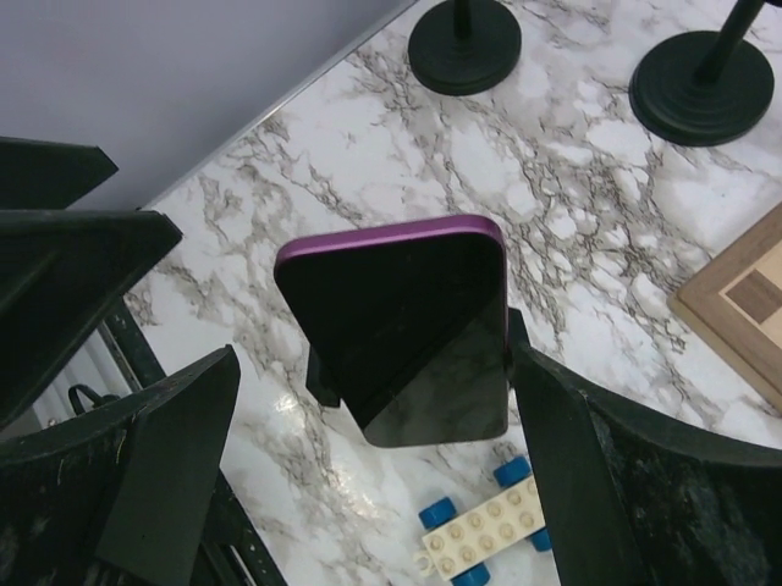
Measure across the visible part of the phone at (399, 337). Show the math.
Actual size ≈ 6.7 cm
Edges: (315, 349), (506, 322)
Apparent size = √((506 − 315)² + (349 − 322)²) = 193 px
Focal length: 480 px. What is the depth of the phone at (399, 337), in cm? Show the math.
Depth = focal length × actual size / apparent size = 480 × 6.7 / 193 = 16.7 cm
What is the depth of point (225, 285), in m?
0.456
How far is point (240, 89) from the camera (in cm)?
50.7
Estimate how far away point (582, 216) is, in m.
0.412
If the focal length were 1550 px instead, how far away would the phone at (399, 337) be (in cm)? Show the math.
Depth = focal length × actual size / apparent size = 1550 × 6.7 / 193 = 53.8 cm
